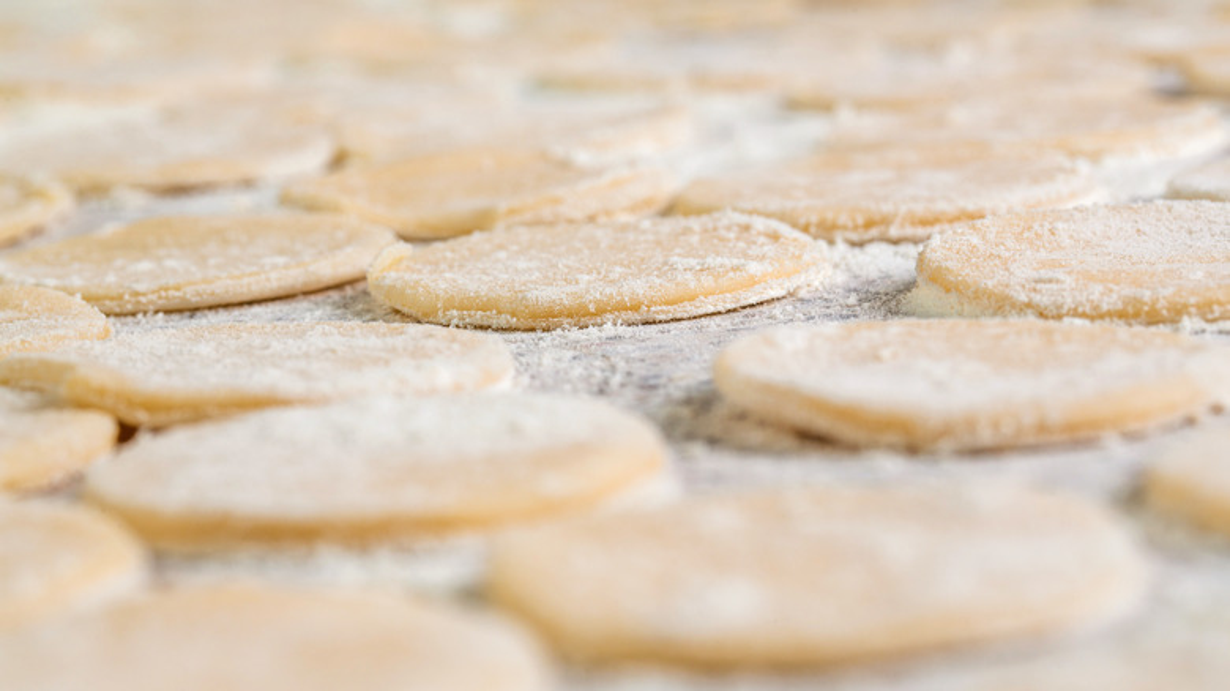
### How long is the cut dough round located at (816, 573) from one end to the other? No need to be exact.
I'd guess 69 millimetres.

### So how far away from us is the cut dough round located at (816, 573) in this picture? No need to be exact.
It's 203 millimetres away.

